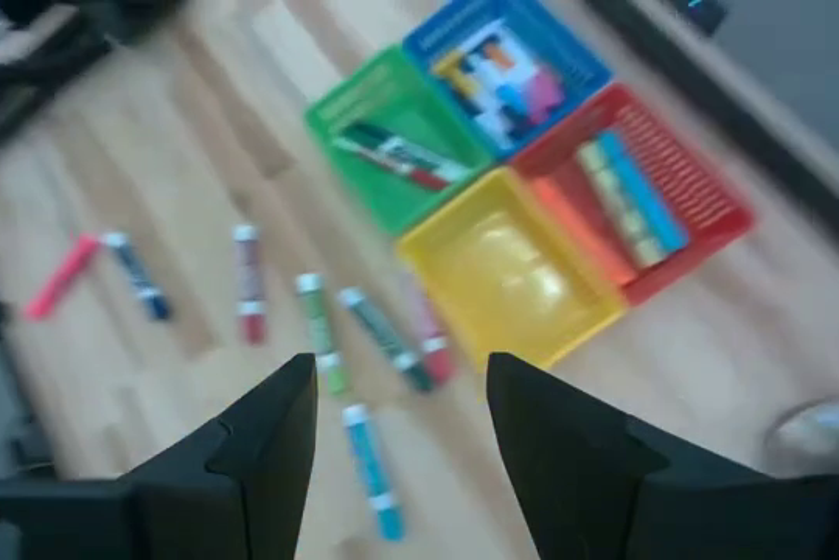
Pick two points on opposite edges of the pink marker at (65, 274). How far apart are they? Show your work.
Real span ≈ 12.2 cm
Edges: (31, 320), (94, 237)
Apparent span = √((94 - 31)² + (320 - 237)²) = 104 px
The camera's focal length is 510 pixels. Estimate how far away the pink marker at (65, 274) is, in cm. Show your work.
Depth = focal length · real span / apparent span = 510 · 12.2 / 104 = 59.8 cm
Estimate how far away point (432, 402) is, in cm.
45.5
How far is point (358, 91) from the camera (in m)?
0.484
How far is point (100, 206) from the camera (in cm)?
59.2
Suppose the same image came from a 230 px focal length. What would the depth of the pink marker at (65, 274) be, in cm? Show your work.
Depth = focal length · real span / apparent span = 230 · 12.2 / 104 = 27.0 cm
